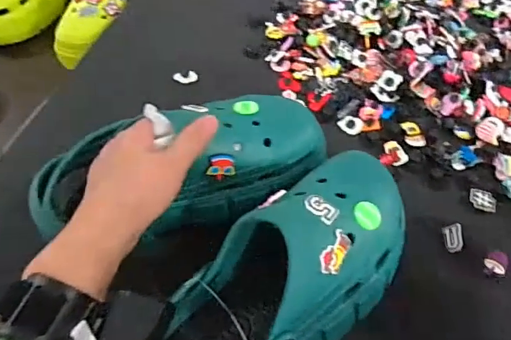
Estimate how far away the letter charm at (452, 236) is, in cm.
43.7
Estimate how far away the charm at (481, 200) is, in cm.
46.9
